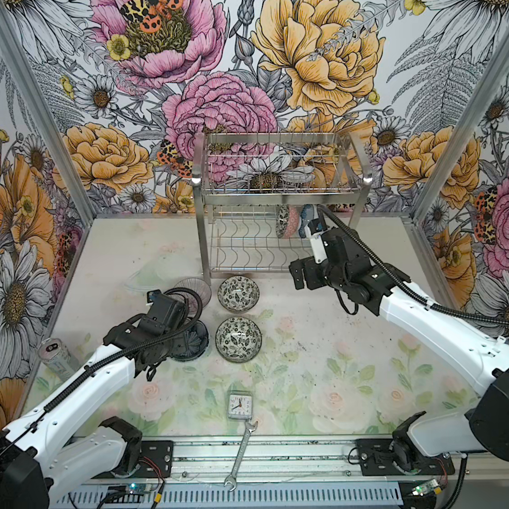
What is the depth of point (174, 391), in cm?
84.6
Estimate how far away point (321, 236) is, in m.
0.654
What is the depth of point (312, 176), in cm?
114.5
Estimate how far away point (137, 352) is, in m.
0.551
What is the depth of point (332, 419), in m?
0.811
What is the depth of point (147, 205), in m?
1.232
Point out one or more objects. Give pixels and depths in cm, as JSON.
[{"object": "aluminium base rail", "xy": [191, 474], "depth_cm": 74.3}, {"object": "silver metal wrench", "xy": [249, 429], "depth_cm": 79.0}, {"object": "small square white clock", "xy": [240, 401], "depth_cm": 81.4}]
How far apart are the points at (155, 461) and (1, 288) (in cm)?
52.9
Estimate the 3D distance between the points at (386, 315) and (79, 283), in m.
0.869
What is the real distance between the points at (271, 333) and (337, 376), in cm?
19.9
